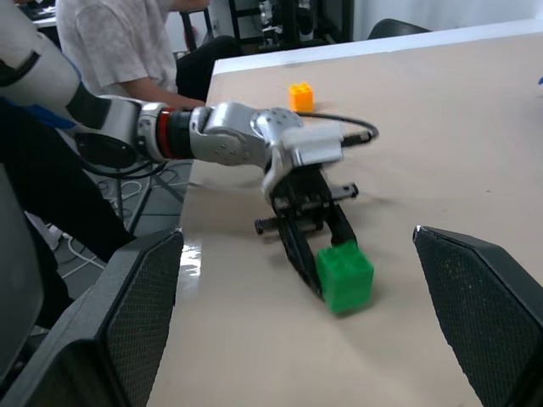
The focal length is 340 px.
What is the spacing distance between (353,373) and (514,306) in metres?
0.175

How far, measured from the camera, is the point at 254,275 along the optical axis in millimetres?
283

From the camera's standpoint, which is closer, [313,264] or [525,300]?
[525,300]

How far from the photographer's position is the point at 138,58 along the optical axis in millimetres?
857

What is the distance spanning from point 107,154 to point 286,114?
0.195 metres

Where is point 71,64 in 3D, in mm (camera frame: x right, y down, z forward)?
(-185, -132, 313)

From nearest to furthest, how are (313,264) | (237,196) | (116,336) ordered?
(116,336) → (313,264) → (237,196)

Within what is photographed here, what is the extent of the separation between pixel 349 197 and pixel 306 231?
0.053m

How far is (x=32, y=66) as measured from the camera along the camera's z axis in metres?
0.273

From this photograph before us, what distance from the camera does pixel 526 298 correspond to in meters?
0.061

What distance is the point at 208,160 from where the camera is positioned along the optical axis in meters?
0.351

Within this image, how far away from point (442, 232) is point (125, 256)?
8.0 cm

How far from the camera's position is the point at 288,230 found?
28.8cm

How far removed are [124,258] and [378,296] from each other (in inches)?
8.74

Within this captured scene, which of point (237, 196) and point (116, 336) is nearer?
point (116, 336)

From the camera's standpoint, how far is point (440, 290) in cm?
8.8

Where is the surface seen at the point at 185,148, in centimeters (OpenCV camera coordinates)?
(-8.6, -5.7, 34.9)

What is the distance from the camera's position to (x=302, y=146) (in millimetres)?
261

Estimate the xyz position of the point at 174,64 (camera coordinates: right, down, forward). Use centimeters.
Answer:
(-26.1, -38.9, 92.9)

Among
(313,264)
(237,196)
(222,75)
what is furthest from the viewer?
(222,75)

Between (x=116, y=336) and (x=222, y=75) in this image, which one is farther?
(x=222, y=75)

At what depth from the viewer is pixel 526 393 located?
0.201 ft

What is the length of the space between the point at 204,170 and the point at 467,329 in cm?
38.5
